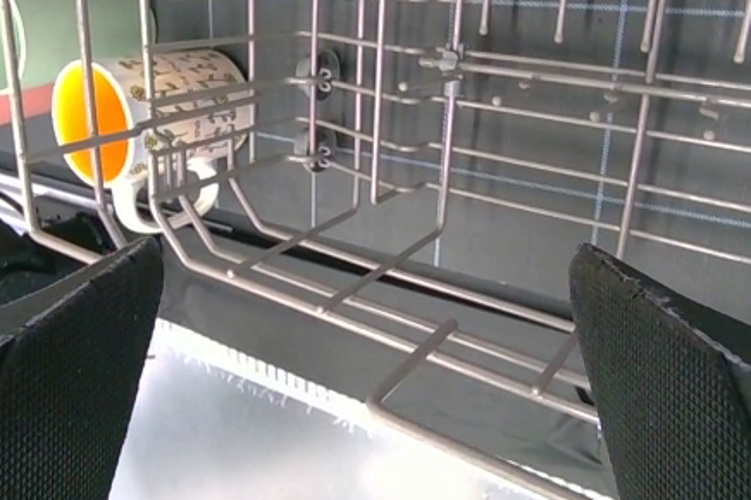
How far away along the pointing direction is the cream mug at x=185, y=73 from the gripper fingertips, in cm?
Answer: ~27.9 cm
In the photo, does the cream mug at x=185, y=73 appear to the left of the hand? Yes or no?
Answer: Yes
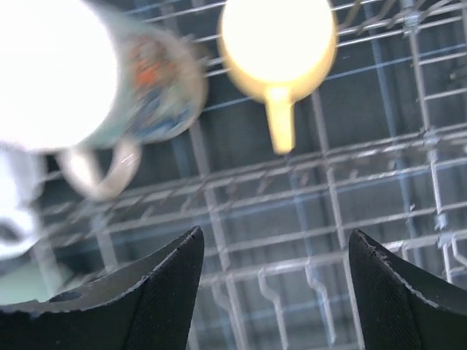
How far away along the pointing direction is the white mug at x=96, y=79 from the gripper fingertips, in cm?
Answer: ~5.7 cm
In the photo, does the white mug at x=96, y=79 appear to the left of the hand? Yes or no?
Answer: Yes
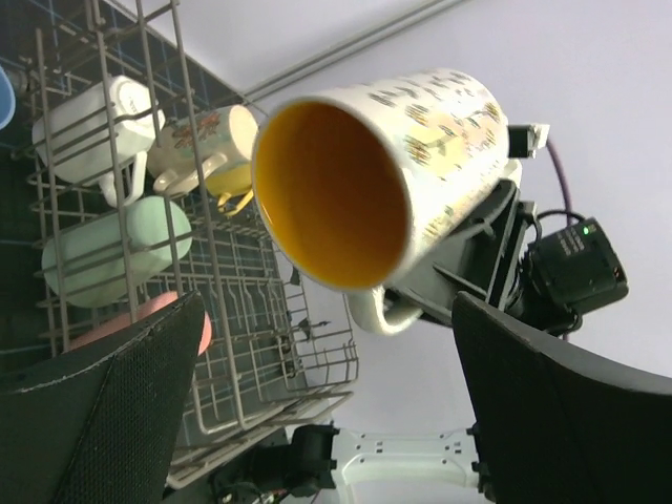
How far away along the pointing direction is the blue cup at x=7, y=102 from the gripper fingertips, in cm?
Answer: ~21.3 cm
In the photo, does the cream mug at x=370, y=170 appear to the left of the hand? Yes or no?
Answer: No
